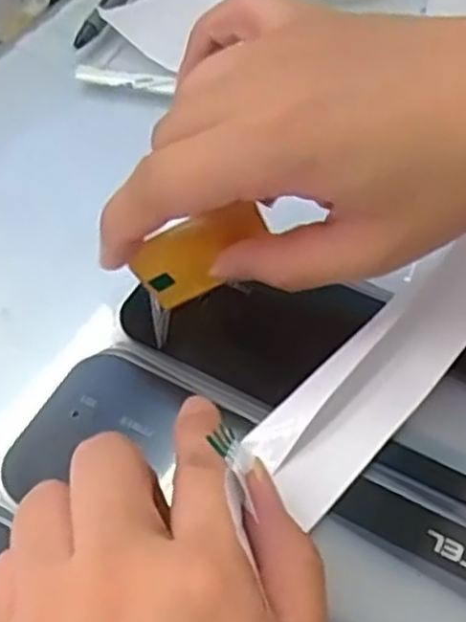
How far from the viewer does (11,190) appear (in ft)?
1.310

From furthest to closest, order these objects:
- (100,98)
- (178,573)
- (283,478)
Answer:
(100,98), (283,478), (178,573)

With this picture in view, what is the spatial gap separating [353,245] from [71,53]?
242 mm

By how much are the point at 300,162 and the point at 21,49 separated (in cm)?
26.9

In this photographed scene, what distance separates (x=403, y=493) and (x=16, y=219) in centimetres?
26.0

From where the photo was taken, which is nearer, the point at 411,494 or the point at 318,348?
the point at 411,494

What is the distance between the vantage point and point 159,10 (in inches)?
16.72

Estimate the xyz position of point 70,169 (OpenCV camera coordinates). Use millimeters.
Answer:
(-87, -75, 397)

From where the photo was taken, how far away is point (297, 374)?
29.9 centimetres

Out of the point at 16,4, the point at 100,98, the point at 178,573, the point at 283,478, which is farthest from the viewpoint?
the point at 16,4

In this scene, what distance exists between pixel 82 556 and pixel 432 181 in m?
0.138

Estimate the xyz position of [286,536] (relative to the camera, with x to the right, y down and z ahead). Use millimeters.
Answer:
(15, 62, 202)

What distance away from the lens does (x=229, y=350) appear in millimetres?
300

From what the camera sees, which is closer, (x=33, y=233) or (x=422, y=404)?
(x=422, y=404)

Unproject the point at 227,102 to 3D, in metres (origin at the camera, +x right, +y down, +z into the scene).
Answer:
(-0.002, -0.060, 0.216)

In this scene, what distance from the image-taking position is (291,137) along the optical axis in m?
0.206

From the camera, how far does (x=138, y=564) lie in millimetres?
177

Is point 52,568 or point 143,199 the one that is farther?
point 143,199

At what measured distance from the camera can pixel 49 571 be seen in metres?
0.184

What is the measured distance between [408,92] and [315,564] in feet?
0.434

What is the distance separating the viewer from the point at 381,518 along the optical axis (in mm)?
239

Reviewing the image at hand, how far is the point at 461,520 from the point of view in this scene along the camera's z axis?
0.240 meters

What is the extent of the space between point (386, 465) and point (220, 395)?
0.206ft
